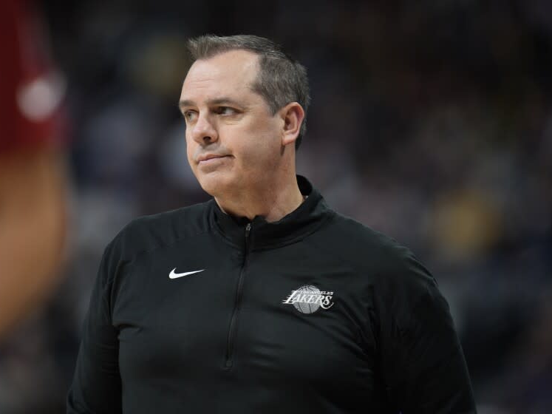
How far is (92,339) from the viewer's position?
458cm

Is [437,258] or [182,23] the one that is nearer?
[437,258]

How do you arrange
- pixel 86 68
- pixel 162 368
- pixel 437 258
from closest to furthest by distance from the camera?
pixel 162 368
pixel 437 258
pixel 86 68

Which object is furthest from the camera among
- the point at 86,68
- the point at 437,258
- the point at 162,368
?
the point at 86,68

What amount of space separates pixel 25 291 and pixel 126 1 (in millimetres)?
12079

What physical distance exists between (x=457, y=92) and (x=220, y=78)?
10509 mm

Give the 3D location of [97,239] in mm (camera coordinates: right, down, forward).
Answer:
(-1382, 254, 13882)

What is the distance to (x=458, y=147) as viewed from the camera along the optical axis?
13.9 meters

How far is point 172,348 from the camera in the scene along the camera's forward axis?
4.15 m

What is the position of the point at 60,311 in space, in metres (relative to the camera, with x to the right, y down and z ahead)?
(-1.53, 0.75, 12.80)

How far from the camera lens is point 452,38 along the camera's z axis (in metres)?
15.0

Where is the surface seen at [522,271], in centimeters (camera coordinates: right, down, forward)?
(169, 44, 1231)

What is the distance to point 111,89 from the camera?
15608 mm

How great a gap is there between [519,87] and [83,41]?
4227mm

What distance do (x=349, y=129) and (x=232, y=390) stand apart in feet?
35.1

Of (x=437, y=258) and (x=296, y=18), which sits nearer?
(x=437, y=258)

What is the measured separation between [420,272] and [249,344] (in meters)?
0.51

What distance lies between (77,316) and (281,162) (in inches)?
332

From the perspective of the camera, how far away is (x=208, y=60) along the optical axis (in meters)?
4.38

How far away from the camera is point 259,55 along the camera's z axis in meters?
4.43

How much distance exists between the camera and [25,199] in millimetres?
4699

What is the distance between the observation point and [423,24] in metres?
15.2

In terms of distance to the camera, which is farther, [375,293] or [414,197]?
[414,197]
